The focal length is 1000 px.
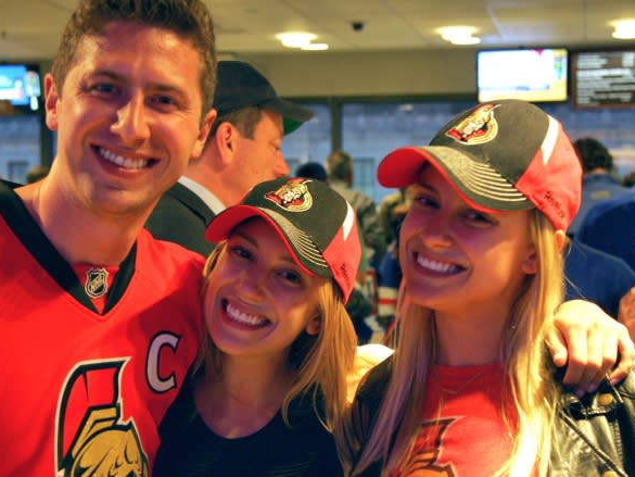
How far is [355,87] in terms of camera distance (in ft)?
33.5

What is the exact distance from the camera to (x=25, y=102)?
9374 mm

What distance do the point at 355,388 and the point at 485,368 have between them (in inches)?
15.4

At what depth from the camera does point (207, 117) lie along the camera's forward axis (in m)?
2.01

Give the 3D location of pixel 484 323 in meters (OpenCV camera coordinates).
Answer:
(0.29, 0.15, 1.77)

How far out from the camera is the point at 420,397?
1.78 metres

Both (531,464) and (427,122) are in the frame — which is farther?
(427,122)

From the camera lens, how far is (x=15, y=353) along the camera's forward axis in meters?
1.61

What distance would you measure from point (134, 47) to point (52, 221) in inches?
13.4

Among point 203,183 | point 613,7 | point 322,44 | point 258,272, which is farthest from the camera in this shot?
point 322,44

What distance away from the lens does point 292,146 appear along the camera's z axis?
1051 centimetres

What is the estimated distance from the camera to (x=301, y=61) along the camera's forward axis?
10.2 m

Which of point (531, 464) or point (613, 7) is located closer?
point (531, 464)

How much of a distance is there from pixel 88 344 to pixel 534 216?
31.2 inches

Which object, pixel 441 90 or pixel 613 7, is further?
pixel 441 90

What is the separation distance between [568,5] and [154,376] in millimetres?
5924

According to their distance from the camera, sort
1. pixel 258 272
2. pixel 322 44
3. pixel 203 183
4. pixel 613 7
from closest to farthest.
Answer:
pixel 258 272 < pixel 203 183 < pixel 613 7 < pixel 322 44

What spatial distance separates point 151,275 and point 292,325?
294 mm

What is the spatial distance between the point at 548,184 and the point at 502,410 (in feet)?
1.26

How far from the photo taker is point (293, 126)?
3409mm

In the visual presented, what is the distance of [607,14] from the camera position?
7.56m

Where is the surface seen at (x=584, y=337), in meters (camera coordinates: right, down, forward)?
(0.44, 0.16, 1.67)

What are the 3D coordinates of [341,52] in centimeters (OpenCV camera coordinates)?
(24, -187, 1010)
